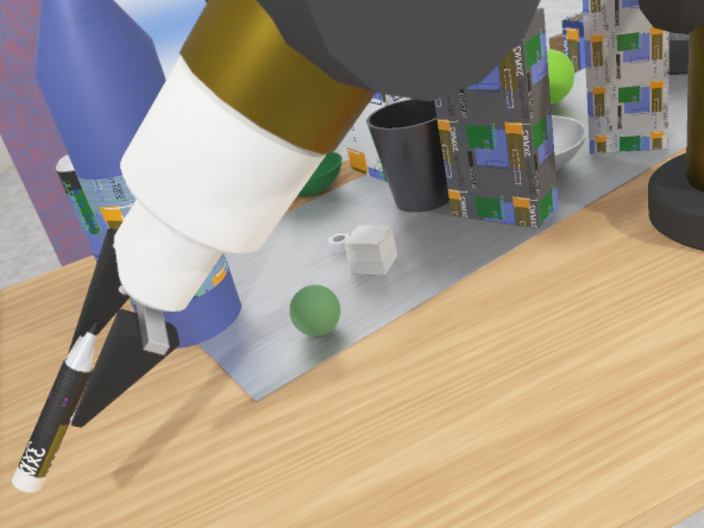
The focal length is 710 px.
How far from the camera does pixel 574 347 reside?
1.596 feet

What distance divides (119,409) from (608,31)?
543 mm

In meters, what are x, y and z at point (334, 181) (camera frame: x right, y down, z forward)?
(-0.020, -0.096, 0.823)

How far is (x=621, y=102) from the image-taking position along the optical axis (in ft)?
2.297

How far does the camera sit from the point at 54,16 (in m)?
0.467

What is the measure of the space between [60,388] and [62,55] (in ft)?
0.767

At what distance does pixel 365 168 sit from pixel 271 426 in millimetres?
401

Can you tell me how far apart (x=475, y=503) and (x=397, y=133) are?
36.2cm

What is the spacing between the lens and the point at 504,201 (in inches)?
25.03

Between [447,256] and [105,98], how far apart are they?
30.8 cm

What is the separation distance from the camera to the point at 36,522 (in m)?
0.442

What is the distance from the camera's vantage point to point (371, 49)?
233mm

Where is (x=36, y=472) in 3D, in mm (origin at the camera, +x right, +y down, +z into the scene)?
(-167, 111, 368)

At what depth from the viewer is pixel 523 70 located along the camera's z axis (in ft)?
1.840

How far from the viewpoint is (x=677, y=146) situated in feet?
2.330

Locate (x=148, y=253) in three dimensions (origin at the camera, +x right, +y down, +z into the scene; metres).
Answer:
(-0.088, -0.004, 0.302)

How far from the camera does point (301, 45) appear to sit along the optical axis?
24.3 cm
